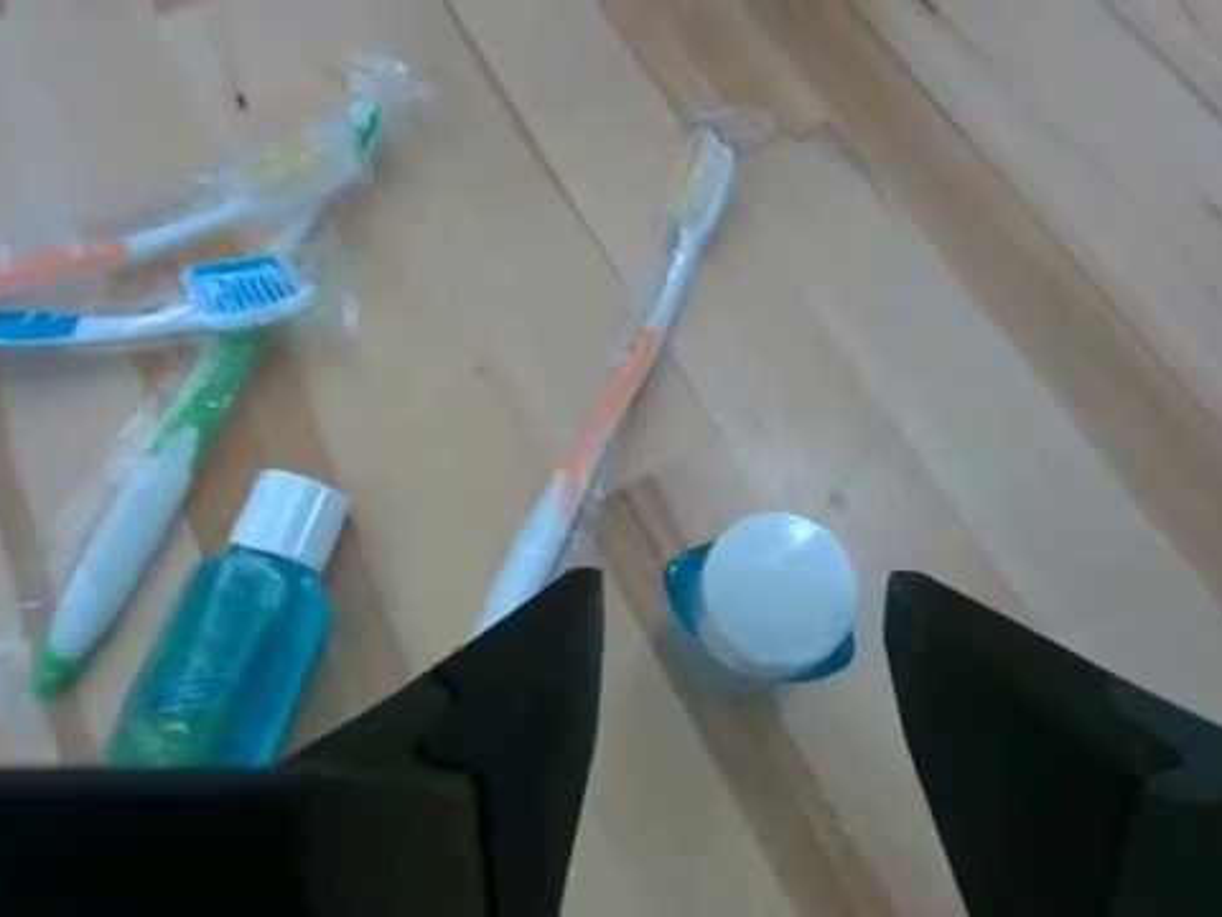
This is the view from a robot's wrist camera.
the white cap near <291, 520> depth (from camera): 19 centimetres
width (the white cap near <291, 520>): 2 centimetres
